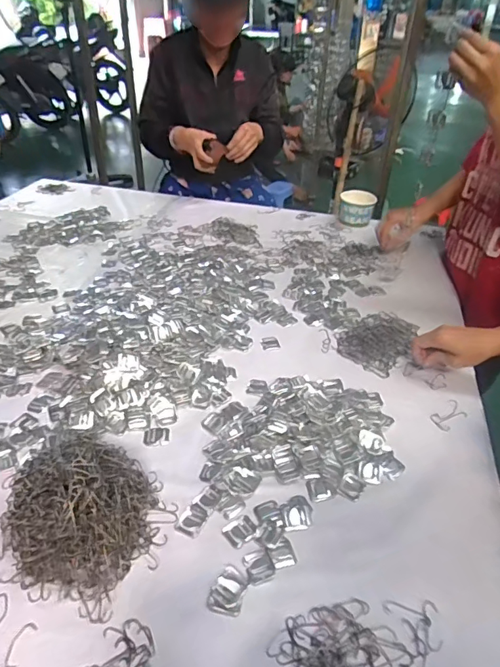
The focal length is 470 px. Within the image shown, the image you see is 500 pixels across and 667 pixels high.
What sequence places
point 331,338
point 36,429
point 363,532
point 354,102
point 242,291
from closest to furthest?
1. point 363,532
2. point 36,429
3. point 331,338
4. point 242,291
5. point 354,102

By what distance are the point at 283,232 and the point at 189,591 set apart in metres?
0.924

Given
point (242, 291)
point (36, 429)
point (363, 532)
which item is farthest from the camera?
point (242, 291)

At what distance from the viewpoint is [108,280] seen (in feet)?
3.295

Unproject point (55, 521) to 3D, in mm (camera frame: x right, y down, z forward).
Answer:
(-197, 190, 479)

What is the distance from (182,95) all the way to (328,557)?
1339mm

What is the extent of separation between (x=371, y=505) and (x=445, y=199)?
29.79 inches

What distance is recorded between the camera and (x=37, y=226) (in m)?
1.184

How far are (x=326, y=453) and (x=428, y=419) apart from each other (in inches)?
6.96

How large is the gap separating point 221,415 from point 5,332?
17.35 inches

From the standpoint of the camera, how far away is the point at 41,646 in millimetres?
457

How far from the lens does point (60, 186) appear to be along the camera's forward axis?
144.0 cm

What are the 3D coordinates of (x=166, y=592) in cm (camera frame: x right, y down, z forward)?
(-8.8, 27.2, 49.8)

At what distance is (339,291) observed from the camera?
100.1 centimetres

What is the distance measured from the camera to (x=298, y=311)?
931mm

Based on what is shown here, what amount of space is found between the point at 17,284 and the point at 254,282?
0.491m

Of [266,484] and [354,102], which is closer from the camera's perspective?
[266,484]

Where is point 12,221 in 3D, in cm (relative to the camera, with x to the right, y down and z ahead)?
(-61.6, -29.0, 122.7)

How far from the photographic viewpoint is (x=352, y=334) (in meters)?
0.868

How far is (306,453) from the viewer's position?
0.641 meters

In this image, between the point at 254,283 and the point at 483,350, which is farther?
the point at 254,283

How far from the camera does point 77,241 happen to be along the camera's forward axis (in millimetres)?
1137

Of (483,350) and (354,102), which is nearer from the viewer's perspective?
(483,350)
